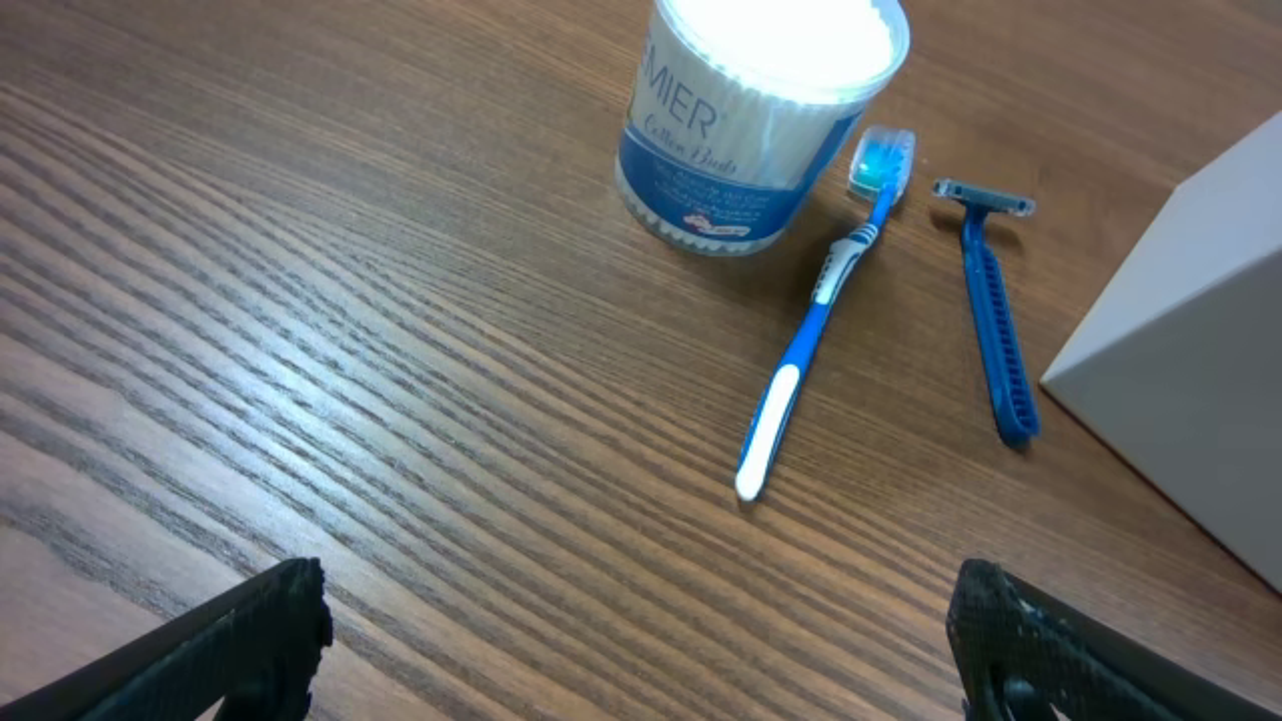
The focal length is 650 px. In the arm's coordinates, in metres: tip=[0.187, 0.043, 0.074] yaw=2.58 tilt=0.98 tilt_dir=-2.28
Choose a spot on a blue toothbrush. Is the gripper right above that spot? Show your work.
Blue toothbrush: at (884, 153)
Going straight down, the gripper lands at: (564, 648)
Gap right in the picture ≈ 0.125 m
Gap up in the picture ≈ 0.200 m
Picture right, in the arm's axes = (cos(yaw), sin(yaw)) = (cos(2.58), sin(2.58)) = (-0.846, 0.533)
Picture up, in the arm's axes = (-sin(yaw), cos(yaw)) = (-0.533, -0.846)
Move = gap right * picture right + gap up * picture up = 0.125 * (-0.846, 0.533) + 0.200 * (-0.533, -0.846) = (-0.212, -0.103) m
Goal = tip + move = (0.187, 0.043) + (-0.212, -0.103) = (-0.025, -0.060) m
Distance to move = sqrt((-0.212)^2 + (-0.103)^2) = 0.236 m
Lined up (within 0.02 m)? 0.236 >= 0.02, so no
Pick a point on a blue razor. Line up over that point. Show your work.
Blue razor: at (982, 201)
Going straight down, the gripper lands at: (564, 648)
Gap right in the picture ≈ 0.163 m
Gap up in the picture ≈ 0.175 m
Picture right, in the arm's axes = (cos(yaw), sin(yaw)) = (cos(2.58), sin(2.58)) = (-0.846, 0.533)
Picture up, in the arm's axes = (-sin(yaw), cos(yaw)) = (-0.533, -0.846)
Move = gap right * picture right + gap up * picture up = 0.163 * (-0.846, 0.533) + 0.175 * (-0.533, -0.846) = (-0.231, -0.061) m
Goal = tip + move = (0.187, 0.043) + (-0.231, -0.061) = (-0.044, -0.018) m
Distance to move = sqrt((-0.231)^2 + (-0.061)^2) = 0.239 m
Lined up to begin with (within 0.02 m)? 0.239 >= 0.02, so no
